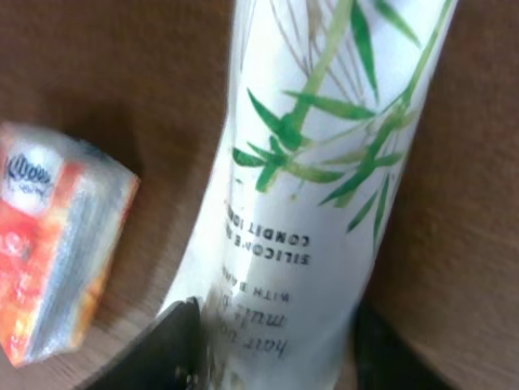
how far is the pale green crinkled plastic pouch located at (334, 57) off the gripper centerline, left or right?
1.2cm to the right.
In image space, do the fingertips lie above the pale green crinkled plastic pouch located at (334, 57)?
No.
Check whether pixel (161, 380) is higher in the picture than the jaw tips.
No.
